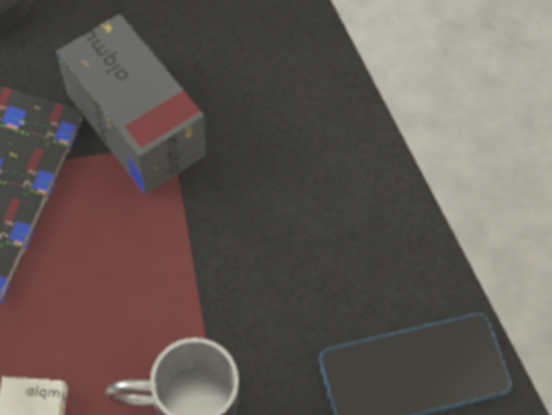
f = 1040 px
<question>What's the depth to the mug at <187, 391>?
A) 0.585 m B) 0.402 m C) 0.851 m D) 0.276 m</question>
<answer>C) 0.851 m</answer>
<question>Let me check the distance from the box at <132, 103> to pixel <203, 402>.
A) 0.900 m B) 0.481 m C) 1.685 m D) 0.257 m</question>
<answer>D) 0.257 m</answer>
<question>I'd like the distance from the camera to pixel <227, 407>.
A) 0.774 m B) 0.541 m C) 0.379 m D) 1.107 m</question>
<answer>A) 0.774 m</answer>
